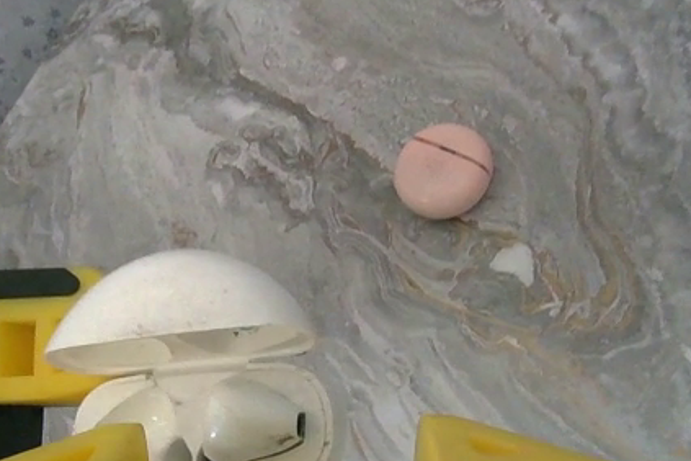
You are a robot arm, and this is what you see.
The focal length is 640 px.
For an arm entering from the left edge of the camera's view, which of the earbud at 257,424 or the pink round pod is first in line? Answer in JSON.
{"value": "the earbud"}
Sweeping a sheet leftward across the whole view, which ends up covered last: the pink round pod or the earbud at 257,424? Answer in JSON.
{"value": "the earbud"}
